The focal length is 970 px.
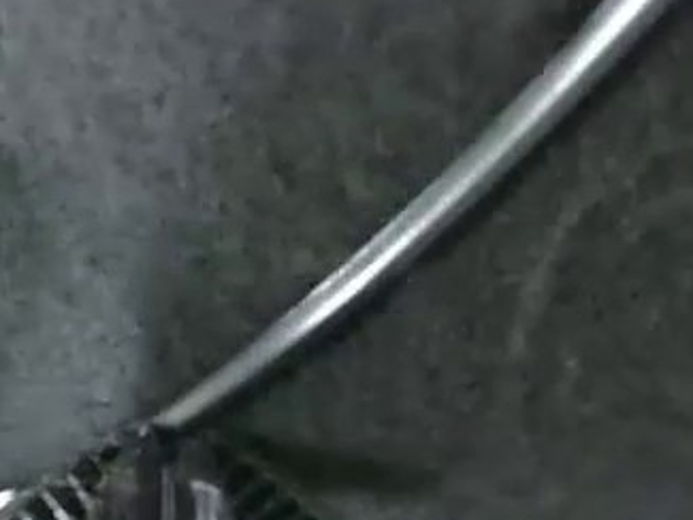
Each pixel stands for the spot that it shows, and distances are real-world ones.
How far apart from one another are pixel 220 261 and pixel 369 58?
0.091ft

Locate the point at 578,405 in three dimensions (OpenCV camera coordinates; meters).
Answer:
(0.025, 0.016, 0.109)

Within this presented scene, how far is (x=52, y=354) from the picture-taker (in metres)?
0.118

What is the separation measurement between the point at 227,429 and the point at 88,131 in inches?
1.55

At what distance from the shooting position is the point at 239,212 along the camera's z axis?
0.107 m

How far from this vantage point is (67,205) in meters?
0.111

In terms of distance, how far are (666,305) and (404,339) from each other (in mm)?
27

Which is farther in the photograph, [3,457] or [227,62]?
[3,457]

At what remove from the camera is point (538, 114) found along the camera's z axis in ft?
0.323

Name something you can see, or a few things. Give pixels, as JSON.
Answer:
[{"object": "thin black cable", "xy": [472, 156]}]

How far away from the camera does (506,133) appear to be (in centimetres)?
10.0

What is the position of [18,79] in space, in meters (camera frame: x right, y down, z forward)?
(-0.037, -0.020, 0.106)

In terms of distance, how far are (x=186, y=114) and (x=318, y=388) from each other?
0.115ft

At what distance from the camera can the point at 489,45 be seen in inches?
3.85

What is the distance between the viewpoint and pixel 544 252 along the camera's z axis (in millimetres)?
104

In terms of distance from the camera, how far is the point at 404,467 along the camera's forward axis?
0.377ft
